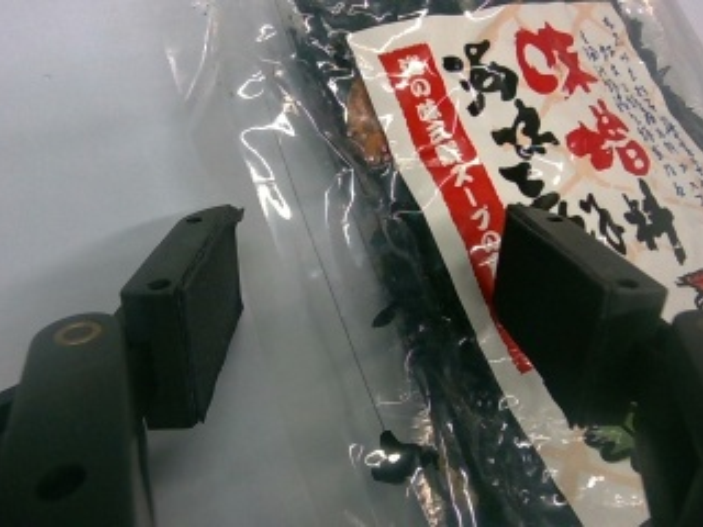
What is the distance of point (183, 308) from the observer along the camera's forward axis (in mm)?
62

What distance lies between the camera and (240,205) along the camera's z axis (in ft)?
0.340

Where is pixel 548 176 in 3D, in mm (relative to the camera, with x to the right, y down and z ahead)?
(47, -21, 115)

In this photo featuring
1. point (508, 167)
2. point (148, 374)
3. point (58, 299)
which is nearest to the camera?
point (148, 374)

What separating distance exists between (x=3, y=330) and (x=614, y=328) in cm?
10.0

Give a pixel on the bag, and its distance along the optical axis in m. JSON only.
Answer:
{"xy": [532, 141], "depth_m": 0.117}

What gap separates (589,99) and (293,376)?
0.353ft

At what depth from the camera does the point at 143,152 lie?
10.0 centimetres

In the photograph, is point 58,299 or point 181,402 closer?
point 181,402

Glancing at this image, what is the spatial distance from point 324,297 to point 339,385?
0.061 feet

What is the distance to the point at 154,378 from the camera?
2.48 inches

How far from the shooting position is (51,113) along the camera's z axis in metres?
0.095

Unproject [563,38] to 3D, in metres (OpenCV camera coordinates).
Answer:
(0.060, -0.064, 0.136)

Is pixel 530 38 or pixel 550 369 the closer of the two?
pixel 550 369

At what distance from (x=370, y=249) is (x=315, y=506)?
5.4cm

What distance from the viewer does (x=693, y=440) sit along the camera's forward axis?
54 mm

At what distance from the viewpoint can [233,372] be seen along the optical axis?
9.5 cm

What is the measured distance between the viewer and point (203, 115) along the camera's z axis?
10.6 cm
